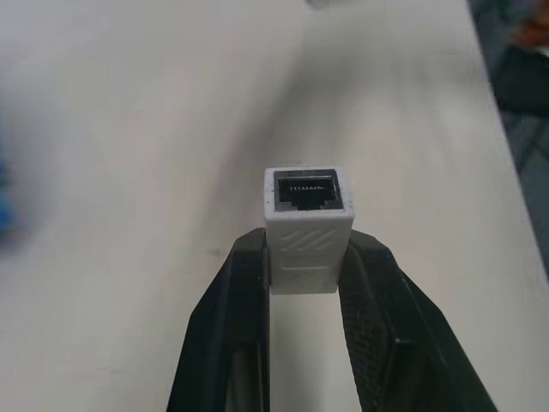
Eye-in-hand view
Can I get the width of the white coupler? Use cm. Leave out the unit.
2
